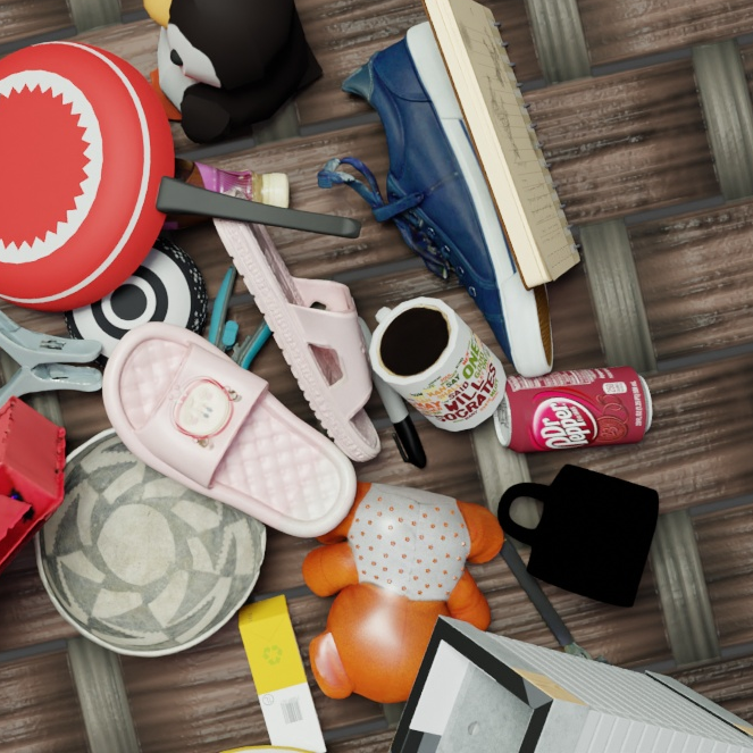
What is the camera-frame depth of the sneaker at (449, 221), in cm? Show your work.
Edge pixels: (379, 51), (523, 376)
True span across the view ≈ 28.6 cm
Apparent span = √((523 − 379)² + (376 − 51)²) = 355 px
Focal length ≈ 1040 px
Distance = focal length × true span ÷ apparent span = 1040 × 28.6 ÷ 355 = 83.8 cm
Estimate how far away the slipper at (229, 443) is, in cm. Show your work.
Edge pixels: (109, 356), (347, 515)
True span across the view ≈ 22.0 cm
Apparent span = √((347 − 109)² + (515 − 356)²) = 286 px
Distance = focal length × true span ÷ apparent span = 1040 × 22.0 ÷ 286 = 80.0 cm
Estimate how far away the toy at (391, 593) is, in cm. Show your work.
Edge pixels: (397, 485), (397, 702)
True span across the view ≈ 17.6 cm
Apparent span = 702 − 485 = 217 px
Distance = focal length × true span ÷ apparent span = 1040 × 17.6 ÷ 217 = 84.4 cm
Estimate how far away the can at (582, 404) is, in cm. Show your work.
Edge pixels: (493, 416), (652, 402)
True span across the view ≈ 13.0 cm
Apparent span = √((652 − 493)² + (416 − 402)²) = 160 px
Distance = focal length × true span ÷ apparent span = 1040 × 13.0 ÷ 160 = 84.5 cm
